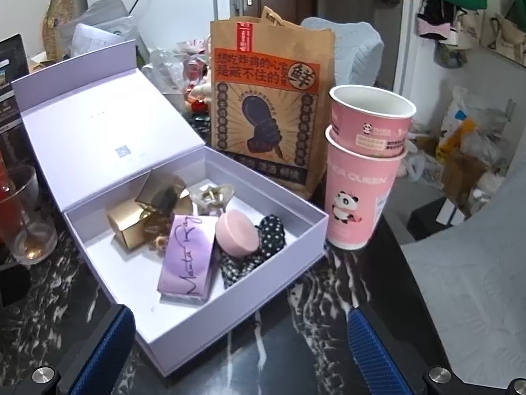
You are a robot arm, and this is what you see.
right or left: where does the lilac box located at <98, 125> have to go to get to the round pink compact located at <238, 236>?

right

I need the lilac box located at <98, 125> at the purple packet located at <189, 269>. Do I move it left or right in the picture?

right

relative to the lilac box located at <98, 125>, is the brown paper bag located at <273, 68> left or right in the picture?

right

